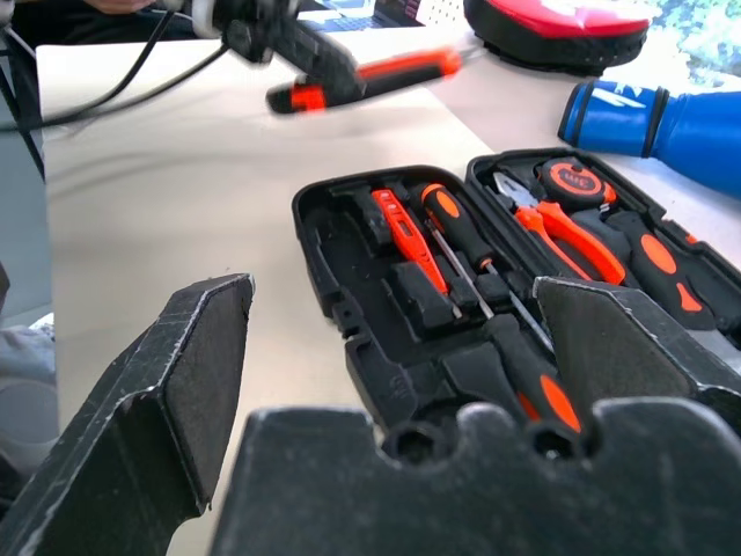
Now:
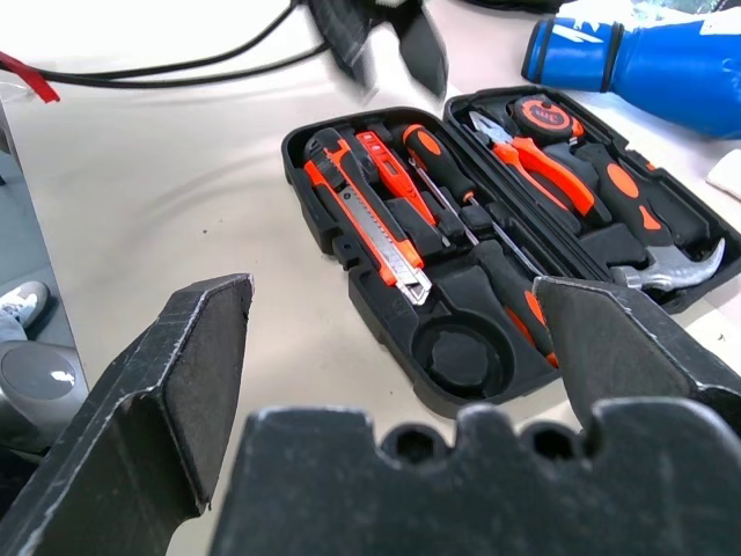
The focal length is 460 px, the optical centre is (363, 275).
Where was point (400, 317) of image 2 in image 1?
[396, 398]
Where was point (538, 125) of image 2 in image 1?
[567, 190]
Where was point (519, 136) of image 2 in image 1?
[545, 200]
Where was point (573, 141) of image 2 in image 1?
[604, 208]
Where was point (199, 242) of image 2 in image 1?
hidden
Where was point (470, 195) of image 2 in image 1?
[488, 261]
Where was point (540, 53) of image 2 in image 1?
[577, 116]
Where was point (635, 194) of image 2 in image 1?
[672, 269]
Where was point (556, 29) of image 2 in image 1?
[596, 92]
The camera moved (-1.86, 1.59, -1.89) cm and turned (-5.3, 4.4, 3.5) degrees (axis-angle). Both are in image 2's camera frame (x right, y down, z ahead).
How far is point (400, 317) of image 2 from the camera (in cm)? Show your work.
In image 1: (396, 398)
Lens distortion: small
Corrected for the turn = (396, 398) rotated by (5.3, -4.4, -3.5) degrees = (366, 352)
Disparity in y = 352 - 317 = 35 px
Pixels from centre = 352 - 275 = 77 px
Depth = (focal length * move down - pixels from centre * move ahead) / disparity = (460 * 1.59 - 77 * (-1.89)) / 35 = (731.4 - (-145.53)) / 35 = 876.93 / 35 = 25.1 cm
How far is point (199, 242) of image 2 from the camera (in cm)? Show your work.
In image 1: hidden, so can't triangulate
Depth: about 29.9 cm
